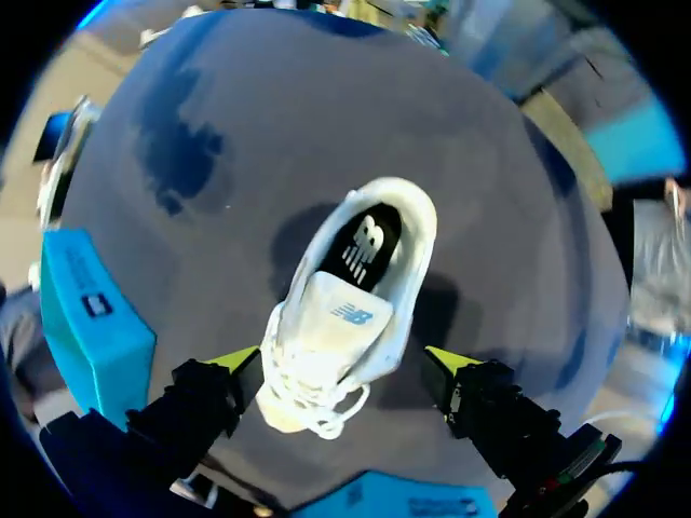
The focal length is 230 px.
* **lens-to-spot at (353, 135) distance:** 10in
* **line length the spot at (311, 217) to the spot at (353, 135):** 4in
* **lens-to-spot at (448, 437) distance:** 10in
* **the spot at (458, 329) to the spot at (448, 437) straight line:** 8in
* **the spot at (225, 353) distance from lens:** 10in
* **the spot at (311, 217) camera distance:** 10in
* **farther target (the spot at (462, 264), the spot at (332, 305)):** The spot at (462, 264)
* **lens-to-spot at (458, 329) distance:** 10in
